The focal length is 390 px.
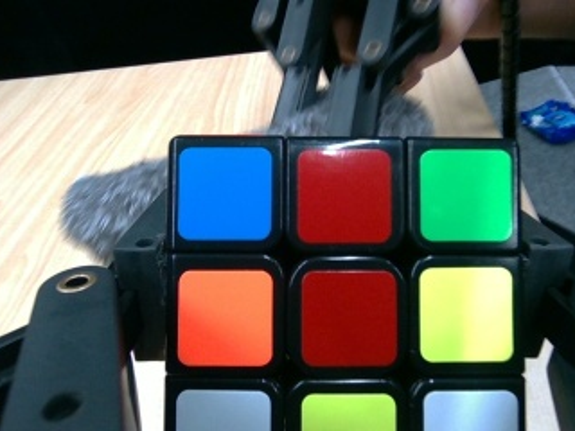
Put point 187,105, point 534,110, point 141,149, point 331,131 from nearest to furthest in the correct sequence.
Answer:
point 331,131, point 141,149, point 187,105, point 534,110

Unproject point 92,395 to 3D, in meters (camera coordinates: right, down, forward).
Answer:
(-0.024, 0.022, 0.048)

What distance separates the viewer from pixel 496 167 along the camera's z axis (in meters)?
0.069

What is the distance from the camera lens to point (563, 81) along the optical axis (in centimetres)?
144.0

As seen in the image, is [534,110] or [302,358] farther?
[534,110]

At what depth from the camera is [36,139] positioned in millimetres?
407

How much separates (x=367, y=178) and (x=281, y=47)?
0.091 m

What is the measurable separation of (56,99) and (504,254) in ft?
1.709

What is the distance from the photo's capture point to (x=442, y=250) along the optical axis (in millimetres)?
69

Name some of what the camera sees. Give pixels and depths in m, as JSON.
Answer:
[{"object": "blue packet", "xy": [561, 119], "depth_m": 1.232}, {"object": "cube", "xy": [345, 277], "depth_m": 0.069}]

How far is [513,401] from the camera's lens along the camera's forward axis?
0.218ft

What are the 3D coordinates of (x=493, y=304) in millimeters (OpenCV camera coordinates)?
(37, 16, 68)

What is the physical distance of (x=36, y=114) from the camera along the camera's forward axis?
1.464 feet

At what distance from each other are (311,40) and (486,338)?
117 millimetres

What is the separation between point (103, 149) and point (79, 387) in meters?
0.366

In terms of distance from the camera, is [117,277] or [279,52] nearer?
[117,277]

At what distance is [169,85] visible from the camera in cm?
44.1

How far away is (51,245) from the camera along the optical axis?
11.62 inches
